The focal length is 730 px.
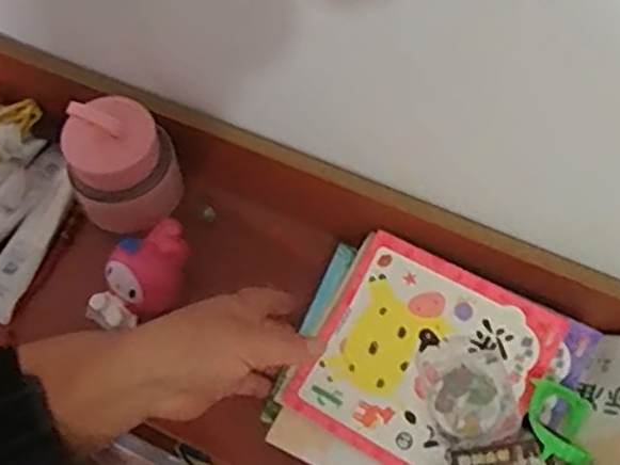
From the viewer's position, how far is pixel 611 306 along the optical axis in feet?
1.659

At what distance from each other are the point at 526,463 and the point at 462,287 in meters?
0.118

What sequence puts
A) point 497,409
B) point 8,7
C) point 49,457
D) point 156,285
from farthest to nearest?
point 8,7 → point 156,285 → point 497,409 → point 49,457

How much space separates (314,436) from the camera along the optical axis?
1.552ft

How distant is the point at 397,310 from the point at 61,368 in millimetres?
225

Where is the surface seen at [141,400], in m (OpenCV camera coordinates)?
(-0.092, 0.092, 0.397)

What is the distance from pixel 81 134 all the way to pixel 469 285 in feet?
0.923

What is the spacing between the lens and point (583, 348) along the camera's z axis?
18.56 inches

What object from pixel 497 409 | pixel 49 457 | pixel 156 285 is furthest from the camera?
pixel 156 285

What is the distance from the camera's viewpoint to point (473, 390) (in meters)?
0.471

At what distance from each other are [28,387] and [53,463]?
1.66 inches

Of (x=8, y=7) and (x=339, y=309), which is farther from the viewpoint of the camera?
(x=8, y=7)

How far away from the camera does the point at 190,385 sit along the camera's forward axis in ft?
1.341

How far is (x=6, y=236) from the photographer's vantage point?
1.857ft

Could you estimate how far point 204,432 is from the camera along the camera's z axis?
0.486 m

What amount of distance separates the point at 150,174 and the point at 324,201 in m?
0.143

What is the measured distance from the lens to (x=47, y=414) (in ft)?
1.235

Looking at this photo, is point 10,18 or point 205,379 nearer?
point 205,379

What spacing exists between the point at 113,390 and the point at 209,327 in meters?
0.062

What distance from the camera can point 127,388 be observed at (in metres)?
0.394

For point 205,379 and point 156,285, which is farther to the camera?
point 156,285

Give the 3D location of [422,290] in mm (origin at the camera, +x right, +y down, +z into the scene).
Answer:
(77, 40, 501)

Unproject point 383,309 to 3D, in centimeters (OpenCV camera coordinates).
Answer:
(5.1, 5.3, 50.3)
